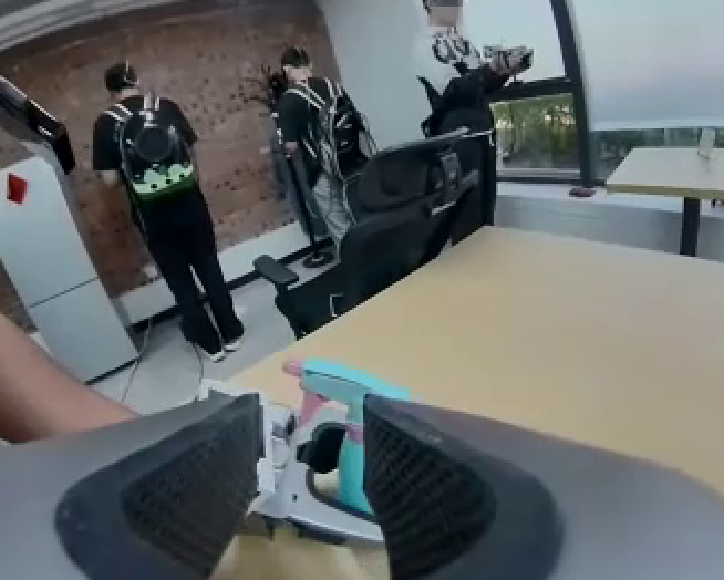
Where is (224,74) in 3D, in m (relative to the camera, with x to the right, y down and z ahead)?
(-1.108, -1.777, 2.247)

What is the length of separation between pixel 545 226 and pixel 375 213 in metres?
1.846

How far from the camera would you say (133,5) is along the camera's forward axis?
1508 millimetres

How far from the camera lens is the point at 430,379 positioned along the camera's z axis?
1.709 feet

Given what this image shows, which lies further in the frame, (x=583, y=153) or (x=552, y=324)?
(x=583, y=153)

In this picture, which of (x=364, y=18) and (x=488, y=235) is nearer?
(x=488, y=235)

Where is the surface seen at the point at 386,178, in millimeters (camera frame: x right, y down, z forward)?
(61, -257, 749)

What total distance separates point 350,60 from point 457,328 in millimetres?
2986

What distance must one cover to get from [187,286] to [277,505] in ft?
5.878

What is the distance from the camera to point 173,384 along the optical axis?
1828mm

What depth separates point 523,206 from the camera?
86.78 inches

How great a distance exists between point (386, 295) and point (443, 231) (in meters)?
0.432

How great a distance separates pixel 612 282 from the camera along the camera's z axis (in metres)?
0.591

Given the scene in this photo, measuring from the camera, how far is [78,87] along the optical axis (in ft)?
5.315

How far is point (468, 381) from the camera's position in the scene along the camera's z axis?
502 mm

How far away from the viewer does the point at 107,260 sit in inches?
84.01

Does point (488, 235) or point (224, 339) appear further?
point (224, 339)
